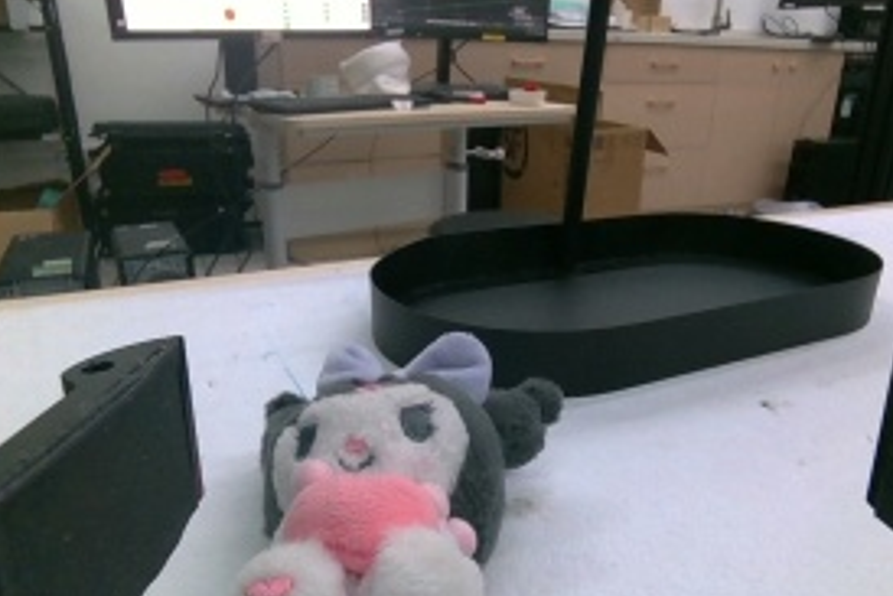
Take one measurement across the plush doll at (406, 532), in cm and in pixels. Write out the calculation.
Physical size ≈ 5.7 cm
Edges: (264, 508), (492, 547)
Size in pixels = √((492 − 264)² + (547 − 508)²) = 231 px
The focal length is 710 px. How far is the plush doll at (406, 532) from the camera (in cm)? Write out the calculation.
Distance = focal length × physical size ÷ size in pixels = 710 × 5.7 ÷ 231 = 17.5 cm
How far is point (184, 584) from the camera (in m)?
0.189
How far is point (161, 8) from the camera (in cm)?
147.3
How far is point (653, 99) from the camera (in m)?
2.728
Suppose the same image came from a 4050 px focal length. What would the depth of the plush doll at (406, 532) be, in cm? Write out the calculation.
Distance = focal length × physical size ÷ size in pixels = 4050 × 5.7 ÷ 231 = 99.9 cm
